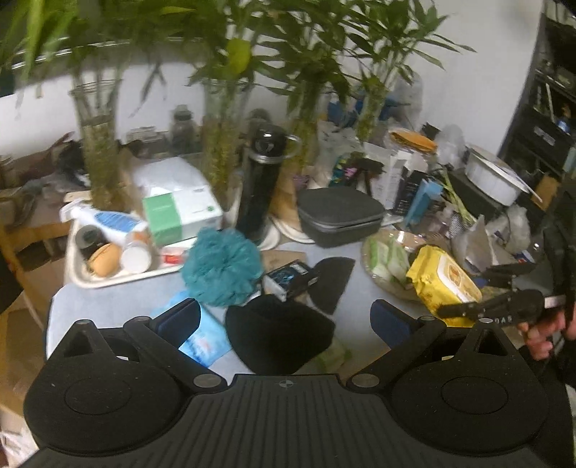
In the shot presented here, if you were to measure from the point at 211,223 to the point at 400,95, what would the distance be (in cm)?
125.7

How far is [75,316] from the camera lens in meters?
0.32

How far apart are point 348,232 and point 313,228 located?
0.257 feet

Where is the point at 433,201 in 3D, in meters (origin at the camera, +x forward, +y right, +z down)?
(0.642, 0.403, -0.103)

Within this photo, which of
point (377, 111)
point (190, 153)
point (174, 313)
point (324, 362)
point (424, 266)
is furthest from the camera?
point (190, 153)

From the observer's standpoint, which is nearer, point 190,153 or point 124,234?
point 124,234

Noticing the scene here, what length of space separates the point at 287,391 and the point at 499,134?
4.674 ft

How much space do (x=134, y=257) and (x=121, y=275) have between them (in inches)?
1.75

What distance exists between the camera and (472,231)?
563mm

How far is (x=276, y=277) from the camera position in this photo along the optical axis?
406 mm

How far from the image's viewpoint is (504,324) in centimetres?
19.8

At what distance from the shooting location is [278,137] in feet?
1.33

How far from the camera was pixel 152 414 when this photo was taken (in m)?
0.04

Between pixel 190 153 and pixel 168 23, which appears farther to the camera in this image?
pixel 190 153

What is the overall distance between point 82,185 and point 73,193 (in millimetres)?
73

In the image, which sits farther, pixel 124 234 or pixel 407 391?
pixel 124 234

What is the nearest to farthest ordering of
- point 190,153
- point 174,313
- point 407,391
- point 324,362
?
point 407,391, point 174,313, point 324,362, point 190,153

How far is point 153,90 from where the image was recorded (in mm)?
775

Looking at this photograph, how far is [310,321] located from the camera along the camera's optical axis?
14.93 inches

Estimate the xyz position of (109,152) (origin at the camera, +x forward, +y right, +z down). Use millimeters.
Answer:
(418, -343, -170)

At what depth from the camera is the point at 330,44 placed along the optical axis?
0.53 metres

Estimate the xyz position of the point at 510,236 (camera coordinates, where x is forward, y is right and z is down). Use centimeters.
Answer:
(75.9, 86.9, -1.1)

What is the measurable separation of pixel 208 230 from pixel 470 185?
2.423 ft
